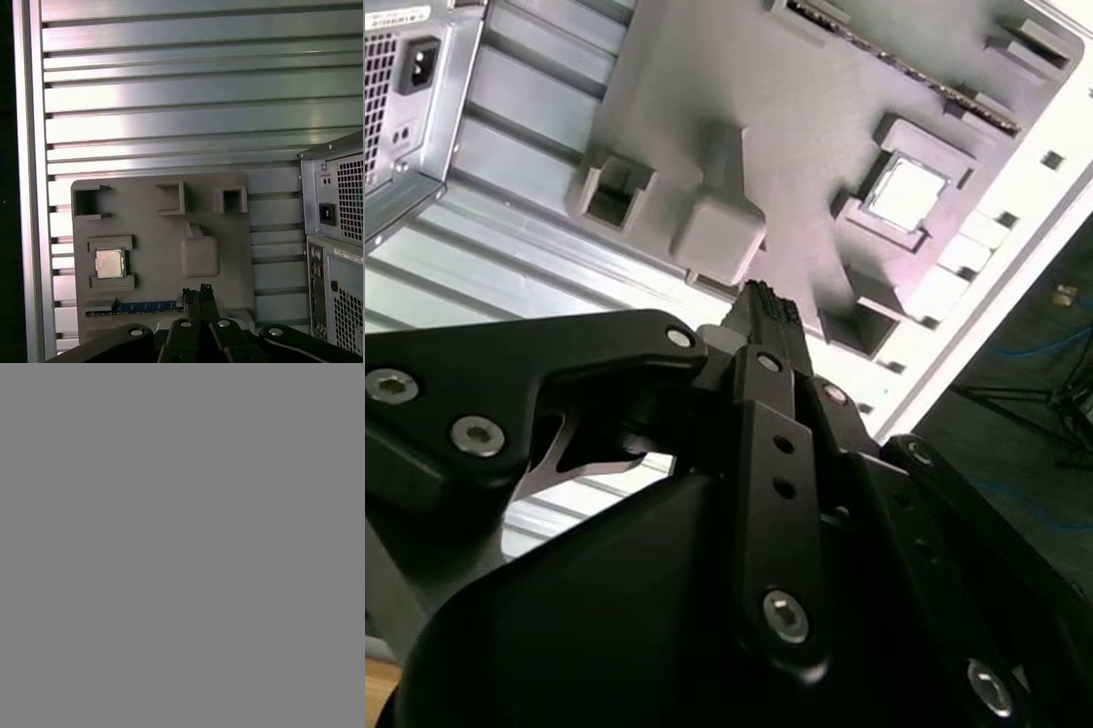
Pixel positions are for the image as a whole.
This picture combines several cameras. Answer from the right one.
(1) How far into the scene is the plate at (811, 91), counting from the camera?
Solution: 320 mm
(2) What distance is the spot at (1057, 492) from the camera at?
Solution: 1657 mm
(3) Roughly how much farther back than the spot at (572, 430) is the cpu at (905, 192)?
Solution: 233 mm
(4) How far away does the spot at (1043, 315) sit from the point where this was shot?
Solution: 1357 mm
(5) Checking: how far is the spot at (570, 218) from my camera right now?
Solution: 363 mm
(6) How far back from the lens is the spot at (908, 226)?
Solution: 348 mm
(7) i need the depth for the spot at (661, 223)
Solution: 361 mm
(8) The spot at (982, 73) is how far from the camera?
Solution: 315 mm
